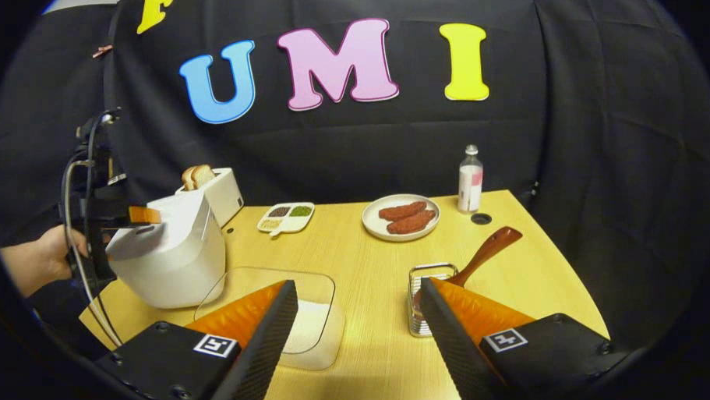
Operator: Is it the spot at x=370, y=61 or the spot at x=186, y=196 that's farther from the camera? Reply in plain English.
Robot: The spot at x=370, y=61 lies farther out.
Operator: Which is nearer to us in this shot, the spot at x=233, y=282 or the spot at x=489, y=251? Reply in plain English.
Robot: I'd say the spot at x=489, y=251.
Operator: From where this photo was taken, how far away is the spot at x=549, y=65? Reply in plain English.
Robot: About 0.574 metres from the camera.
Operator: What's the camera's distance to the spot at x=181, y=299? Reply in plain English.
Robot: 0.361 metres from the camera.
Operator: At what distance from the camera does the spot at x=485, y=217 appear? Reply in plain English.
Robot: About 0.578 metres from the camera.
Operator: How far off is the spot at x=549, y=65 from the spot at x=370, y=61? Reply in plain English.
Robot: Close to 0.687 metres.
